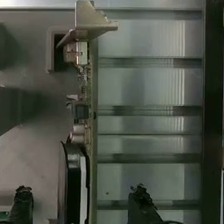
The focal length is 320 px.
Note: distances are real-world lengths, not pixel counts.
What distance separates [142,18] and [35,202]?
175 mm

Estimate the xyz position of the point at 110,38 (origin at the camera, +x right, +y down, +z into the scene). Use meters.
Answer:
(-0.002, -0.061, 0.266)

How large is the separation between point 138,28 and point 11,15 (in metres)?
0.10

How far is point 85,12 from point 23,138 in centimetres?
14.8

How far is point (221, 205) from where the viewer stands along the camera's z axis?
269 mm

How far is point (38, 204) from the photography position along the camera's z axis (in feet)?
0.85

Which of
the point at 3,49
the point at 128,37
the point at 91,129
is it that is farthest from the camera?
the point at 128,37

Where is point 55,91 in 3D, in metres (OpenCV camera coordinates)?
(-0.046, -0.017, 0.257)

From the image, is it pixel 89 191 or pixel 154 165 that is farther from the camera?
pixel 154 165

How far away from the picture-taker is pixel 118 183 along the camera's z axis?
27.5cm

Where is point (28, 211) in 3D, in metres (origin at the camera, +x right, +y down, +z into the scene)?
(-0.032, 0.039, 0.122)

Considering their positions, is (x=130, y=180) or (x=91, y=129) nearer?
(x=91, y=129)

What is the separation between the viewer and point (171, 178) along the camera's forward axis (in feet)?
0.92

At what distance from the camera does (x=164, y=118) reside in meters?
0.28

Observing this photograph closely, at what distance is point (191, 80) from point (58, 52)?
0.12m

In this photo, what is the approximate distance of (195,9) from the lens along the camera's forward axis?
273mm

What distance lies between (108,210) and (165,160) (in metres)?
0.06

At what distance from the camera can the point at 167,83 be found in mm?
274

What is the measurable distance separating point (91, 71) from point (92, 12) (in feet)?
0.16

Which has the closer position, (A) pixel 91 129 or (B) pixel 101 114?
(A) pixel 91 129

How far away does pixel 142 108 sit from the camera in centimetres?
27.3

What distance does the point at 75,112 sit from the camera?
192 millimetres

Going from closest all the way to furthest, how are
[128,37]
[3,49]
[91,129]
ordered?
[91,129]
[3,49]
[128,37]
